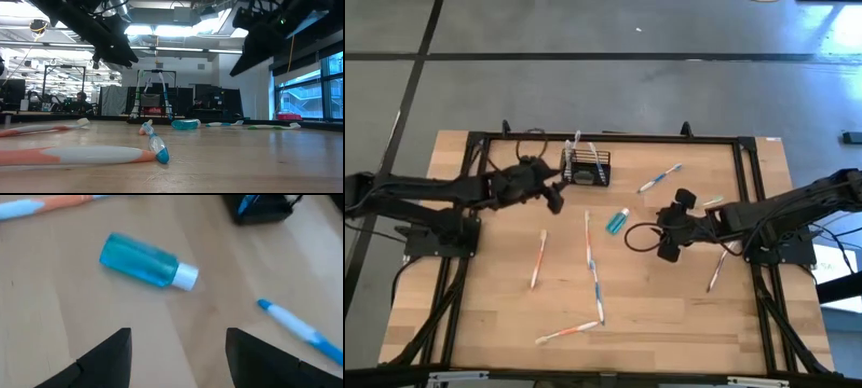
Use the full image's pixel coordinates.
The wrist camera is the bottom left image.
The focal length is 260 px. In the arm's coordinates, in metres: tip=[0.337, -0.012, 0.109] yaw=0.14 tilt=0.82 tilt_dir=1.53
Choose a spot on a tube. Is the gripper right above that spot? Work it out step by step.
Tube: pixel (147, 262)
Spot straight below the gripper: (142, 377)
Gap right in the picture ≈ -0.001 m
Gap up in the picture ≈ 0.099 m
Picture right, in the arm's axes = (cos(yaw), sin(yaw)) = (cos(0.14), sin(0.14)) = (0.990, 0.140)
Picture up, in the arm's axes = (-sin(yaw), cos(yaw)) = (-0.140, 0.990)
Move = gap right × picture right + gap up × picture up = -0.001 × (0.990, 0.140) + 0.099 × (-0.140, 0.990) = (-0.015, 0.098) m
Goal = tip + move = (0.337, -0.012) + (-0.015, 0.098) = (0.322, 0.086) m
Distance to move = √((-0.015)² + 0.098²) = 0.099 m
Lined up (within 0.02 m)? 0.099 ≥ 0.02, so no
